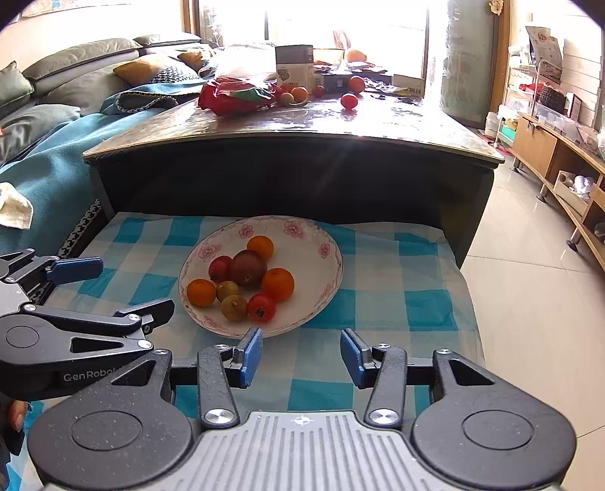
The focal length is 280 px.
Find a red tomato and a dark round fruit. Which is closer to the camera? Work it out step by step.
Red tomato: at (261, 307), depth ≈ 25.4 cm
Dark round fruit: at (248, 268), depth ≈ 28.4 cm
Comparison: 25.4 < 28.4
Closer to the camera: red tomato
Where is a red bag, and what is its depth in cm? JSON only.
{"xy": [223, 96], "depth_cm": 33.3}
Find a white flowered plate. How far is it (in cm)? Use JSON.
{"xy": [305, 249], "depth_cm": 33.0}
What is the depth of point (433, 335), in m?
0.250
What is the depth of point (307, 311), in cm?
26.5
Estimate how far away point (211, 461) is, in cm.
4.1
